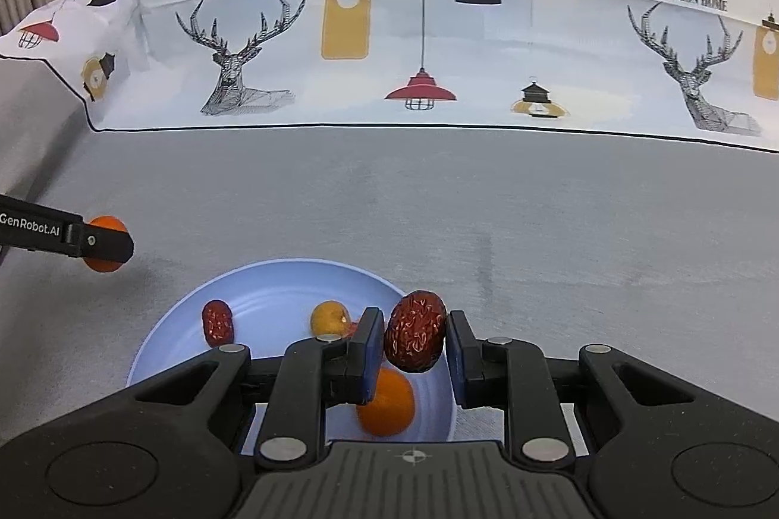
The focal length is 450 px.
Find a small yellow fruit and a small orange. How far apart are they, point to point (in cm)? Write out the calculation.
Small yellow fruit: at (331, 317), depth ≈ 26.8 cm
Small orange: at (388, 414), depth ≈ 21.7 cm
Offset across the image ≈ 5.6 cm
Depth offset = 26.8 - 21.7 = 5.1 cm
Distance = √(offset across the image² + depth offset²) = √(5.6² + 5.1²) = 7.6 cm
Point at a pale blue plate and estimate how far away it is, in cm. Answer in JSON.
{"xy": [272, 299], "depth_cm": 29.4}
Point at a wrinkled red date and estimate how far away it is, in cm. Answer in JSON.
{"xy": [414, 336], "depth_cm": 13.4}
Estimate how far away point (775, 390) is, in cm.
22.4
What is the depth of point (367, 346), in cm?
10.5
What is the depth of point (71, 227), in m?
0.16
